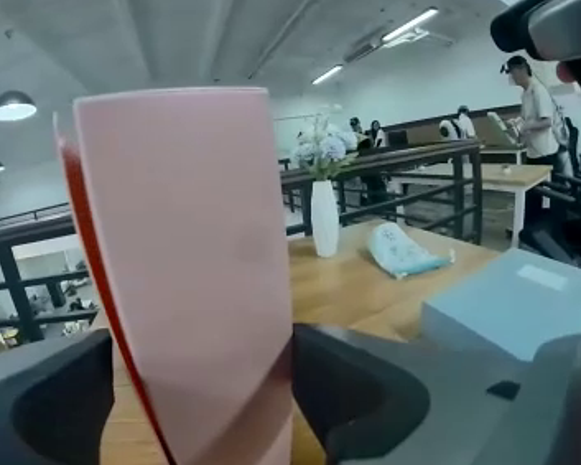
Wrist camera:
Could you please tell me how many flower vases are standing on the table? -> There is one flower vase on the table.
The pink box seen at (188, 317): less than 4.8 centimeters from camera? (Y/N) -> N
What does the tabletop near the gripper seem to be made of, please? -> Light brown wood
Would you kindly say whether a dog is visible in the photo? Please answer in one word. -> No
